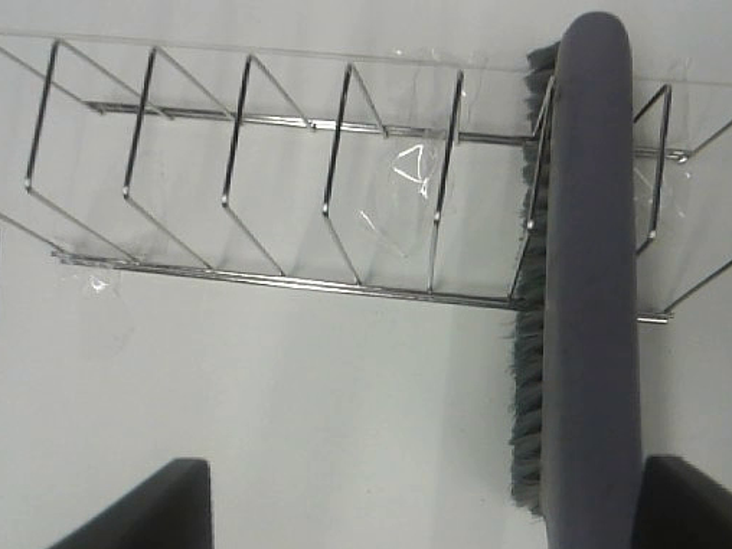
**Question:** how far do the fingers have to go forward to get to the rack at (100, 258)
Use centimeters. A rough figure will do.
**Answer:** Approx. 27 cm

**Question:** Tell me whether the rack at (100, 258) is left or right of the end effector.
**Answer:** Left

